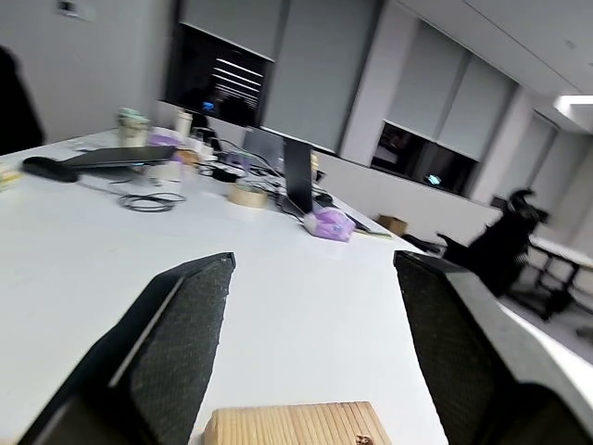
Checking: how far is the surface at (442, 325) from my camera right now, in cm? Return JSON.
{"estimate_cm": 6.9}
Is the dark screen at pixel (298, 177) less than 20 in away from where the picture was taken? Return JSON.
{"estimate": false}
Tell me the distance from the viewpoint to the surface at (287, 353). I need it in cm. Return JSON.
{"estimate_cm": 30.4}
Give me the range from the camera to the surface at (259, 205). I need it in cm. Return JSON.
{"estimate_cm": 84.7}
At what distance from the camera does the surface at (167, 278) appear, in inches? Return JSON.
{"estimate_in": 2.7}
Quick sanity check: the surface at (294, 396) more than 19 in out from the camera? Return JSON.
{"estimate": false}
